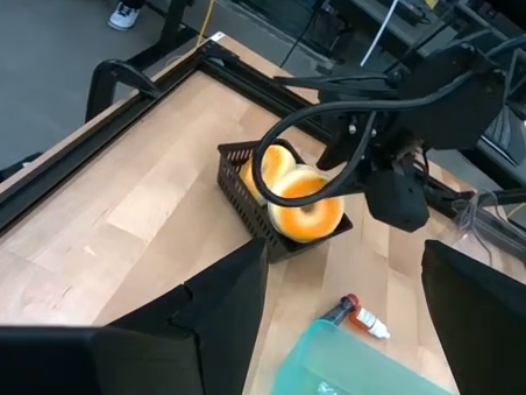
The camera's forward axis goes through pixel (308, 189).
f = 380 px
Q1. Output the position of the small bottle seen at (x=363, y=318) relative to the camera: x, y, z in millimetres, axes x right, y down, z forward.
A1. (64, 149, 433)

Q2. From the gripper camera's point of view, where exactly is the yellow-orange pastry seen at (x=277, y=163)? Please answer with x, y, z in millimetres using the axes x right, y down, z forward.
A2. (-33, -27, 405)

